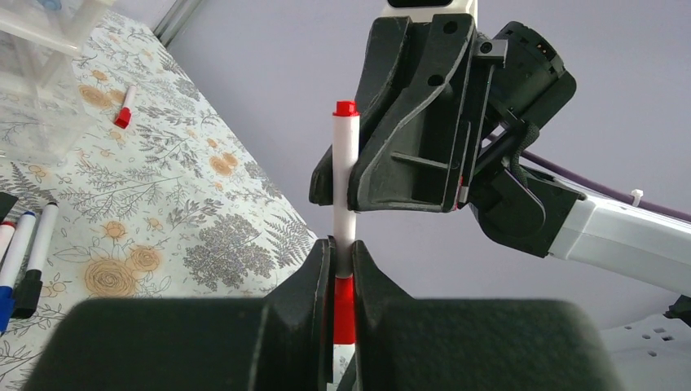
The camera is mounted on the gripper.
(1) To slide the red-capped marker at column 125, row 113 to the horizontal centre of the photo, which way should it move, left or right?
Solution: Right
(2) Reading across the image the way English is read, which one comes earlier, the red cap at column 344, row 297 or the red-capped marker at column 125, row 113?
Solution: The red-capped marker
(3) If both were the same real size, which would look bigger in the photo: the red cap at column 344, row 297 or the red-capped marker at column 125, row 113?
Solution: The red cap
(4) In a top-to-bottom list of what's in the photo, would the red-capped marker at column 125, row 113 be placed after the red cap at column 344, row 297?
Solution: No
